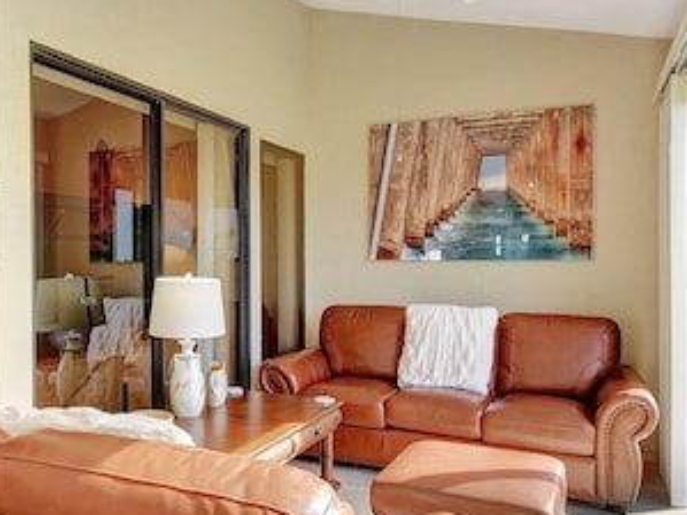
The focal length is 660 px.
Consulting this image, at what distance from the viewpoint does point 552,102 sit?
4508 mm

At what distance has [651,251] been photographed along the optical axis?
435cm

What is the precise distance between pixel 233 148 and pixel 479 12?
182 centimetres

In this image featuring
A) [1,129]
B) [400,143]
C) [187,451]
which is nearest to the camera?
[187,451]

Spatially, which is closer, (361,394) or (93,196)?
(93,196)

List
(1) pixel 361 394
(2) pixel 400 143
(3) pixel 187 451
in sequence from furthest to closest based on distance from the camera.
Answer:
(2) pixel 400 143, (1) pixel 361 394, (3) pixel 187 451

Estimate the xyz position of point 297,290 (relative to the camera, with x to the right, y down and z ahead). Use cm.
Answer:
(-38, 26, 513)

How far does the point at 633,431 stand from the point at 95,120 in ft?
9.96

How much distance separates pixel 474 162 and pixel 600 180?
2.66 ft

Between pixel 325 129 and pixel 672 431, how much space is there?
3.07m

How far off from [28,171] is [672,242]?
3.15 meters

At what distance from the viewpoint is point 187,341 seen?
2.90 meters

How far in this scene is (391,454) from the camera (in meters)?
3.90

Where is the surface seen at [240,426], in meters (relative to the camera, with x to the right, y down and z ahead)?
(-0.45, 0.72, 2.78)

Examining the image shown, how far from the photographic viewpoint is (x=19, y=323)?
2.54 m

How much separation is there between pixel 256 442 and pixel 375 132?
302cm

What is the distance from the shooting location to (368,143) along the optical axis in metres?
5.03

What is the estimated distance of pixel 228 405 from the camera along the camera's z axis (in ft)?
10.4

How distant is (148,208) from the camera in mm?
3415

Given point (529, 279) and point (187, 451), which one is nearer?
point (187, 451)

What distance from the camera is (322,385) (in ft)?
14.0

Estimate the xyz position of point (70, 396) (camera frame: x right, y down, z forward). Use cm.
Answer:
(-126, 64, 293)

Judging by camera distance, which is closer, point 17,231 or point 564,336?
point 17,231
